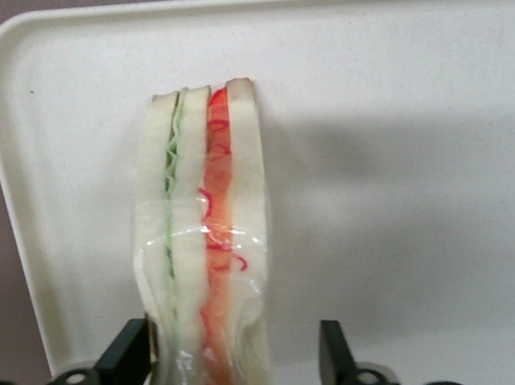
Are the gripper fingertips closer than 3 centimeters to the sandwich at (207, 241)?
nope
